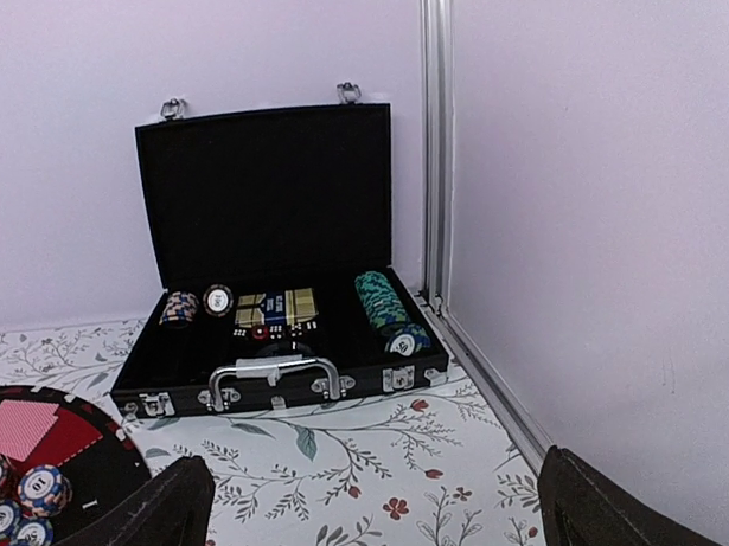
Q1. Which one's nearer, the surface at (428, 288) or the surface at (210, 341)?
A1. the surface at (210, 341)

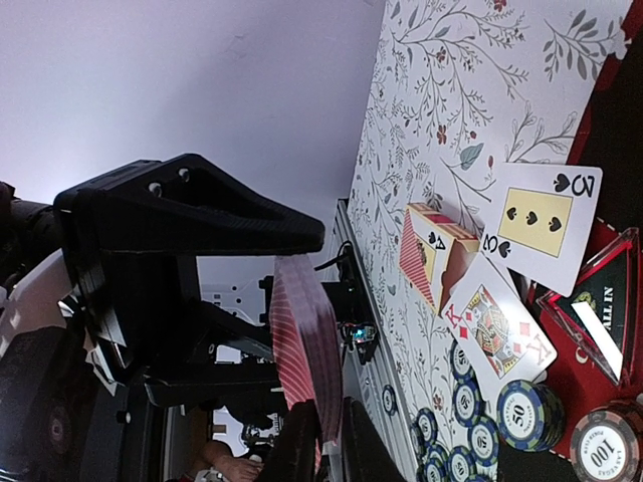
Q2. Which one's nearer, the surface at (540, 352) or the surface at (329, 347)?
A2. the surface at (329, 347)

